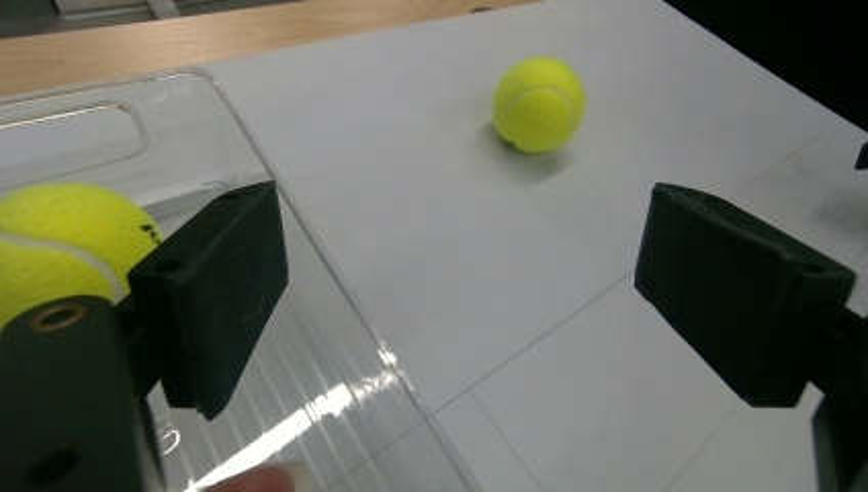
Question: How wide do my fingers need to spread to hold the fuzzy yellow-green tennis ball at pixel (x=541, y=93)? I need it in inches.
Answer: 2.4

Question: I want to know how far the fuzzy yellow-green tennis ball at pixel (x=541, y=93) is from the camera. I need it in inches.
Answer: 11.6

